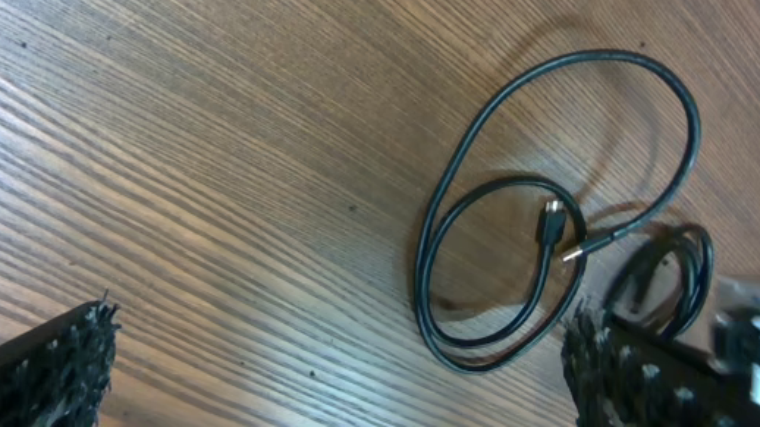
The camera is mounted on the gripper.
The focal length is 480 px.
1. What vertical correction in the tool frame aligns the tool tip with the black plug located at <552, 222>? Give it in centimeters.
8.6 centimeters down
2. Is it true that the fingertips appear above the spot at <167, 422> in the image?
yes
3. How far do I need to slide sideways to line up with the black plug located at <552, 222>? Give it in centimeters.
12.5 centimeters right
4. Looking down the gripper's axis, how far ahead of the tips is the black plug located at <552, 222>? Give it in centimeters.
17.2 centimeters
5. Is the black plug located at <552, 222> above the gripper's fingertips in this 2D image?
yes
